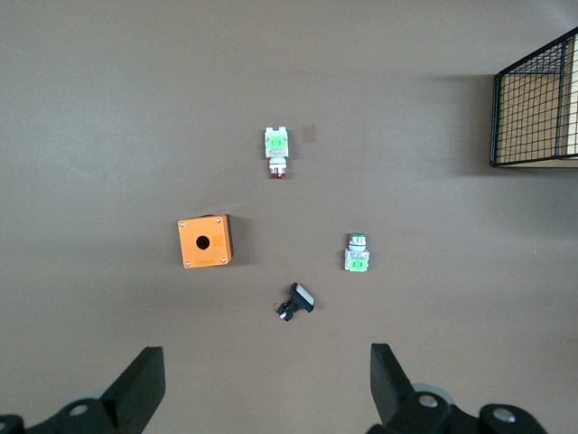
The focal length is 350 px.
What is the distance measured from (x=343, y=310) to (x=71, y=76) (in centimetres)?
61.9

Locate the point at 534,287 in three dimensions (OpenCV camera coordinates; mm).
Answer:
(438, 119, 626)

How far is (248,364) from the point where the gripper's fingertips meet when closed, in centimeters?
51.7

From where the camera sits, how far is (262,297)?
0.625 metres

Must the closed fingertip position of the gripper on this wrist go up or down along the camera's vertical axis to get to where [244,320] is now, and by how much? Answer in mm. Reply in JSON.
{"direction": "down", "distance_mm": 117}

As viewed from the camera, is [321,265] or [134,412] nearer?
[134,412]

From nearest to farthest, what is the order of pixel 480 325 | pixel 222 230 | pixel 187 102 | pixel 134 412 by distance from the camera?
pixel 134 412, pixel 222 230, pixel 187 102, pixel 480 325

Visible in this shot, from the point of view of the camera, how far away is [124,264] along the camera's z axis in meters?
0.618

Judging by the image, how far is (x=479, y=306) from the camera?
0.629m

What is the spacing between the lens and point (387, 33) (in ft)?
1.923

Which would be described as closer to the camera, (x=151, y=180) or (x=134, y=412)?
(x=134, y=412)

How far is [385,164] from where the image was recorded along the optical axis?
1.987ft

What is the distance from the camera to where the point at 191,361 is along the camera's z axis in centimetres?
63.5

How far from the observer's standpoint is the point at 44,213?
1.998 ft

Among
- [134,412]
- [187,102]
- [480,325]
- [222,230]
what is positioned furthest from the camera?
[480,325]

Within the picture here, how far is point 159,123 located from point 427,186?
476mm

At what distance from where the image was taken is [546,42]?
0.589 metres

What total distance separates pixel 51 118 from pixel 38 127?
28mm

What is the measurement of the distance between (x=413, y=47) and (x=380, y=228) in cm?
31.2

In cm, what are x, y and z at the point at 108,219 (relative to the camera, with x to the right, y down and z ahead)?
(-32.1, -0.3, 61.1)

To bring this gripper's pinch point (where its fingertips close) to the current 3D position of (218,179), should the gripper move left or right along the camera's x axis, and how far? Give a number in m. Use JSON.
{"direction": "left", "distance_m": 0.117}

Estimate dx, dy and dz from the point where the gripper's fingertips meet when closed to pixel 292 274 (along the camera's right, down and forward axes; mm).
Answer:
(11, 32, 457)

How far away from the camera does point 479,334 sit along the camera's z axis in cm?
63.4

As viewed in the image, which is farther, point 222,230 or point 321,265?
point 321,265

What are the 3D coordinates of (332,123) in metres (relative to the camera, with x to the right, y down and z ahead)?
(0.070, -0.167, 0.599)

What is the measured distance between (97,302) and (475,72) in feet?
2.543

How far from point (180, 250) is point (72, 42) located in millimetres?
393
